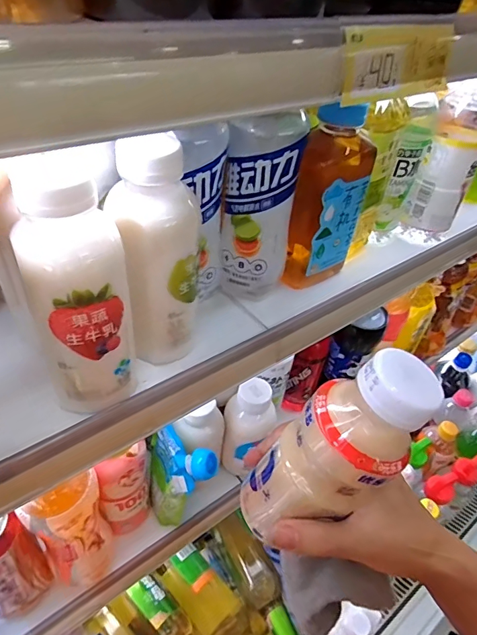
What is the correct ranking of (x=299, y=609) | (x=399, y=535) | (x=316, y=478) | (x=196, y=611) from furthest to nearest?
(x=196, y=611)
(x=299, y=609)
(x=399, y=535)
(x=316, y=478)

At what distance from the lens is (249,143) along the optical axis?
33.3 cm

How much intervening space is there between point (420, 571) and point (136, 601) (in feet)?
1.601

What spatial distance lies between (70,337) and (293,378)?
1.346 feet

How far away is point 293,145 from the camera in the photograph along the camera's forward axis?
328 millimetres

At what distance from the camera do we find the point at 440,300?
692 mm

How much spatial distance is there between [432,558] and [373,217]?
0.338 meters

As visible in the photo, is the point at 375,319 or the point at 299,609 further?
the point at 375,319

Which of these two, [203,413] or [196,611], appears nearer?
[203,413]

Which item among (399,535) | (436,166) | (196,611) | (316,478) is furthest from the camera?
(196,611)

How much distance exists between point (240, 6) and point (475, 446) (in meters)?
0.800

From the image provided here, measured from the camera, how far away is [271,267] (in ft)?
1.287

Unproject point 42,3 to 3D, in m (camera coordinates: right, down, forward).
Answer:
(-0.084, -0.135, 0.184)

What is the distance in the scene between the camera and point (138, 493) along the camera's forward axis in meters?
0.476

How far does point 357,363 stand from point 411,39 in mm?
399

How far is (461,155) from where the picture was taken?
45.1cm

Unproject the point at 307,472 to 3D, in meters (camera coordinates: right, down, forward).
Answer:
(0.038, 0.086, 0.238)

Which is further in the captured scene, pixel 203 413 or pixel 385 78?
pixel 203 413

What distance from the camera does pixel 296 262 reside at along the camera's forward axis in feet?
1.415

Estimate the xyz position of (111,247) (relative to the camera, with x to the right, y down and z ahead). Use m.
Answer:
(-0.075, -0.041, 0.253)

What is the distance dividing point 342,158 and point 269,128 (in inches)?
4.29

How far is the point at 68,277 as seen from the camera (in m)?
0.243

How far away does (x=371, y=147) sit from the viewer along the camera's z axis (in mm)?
385
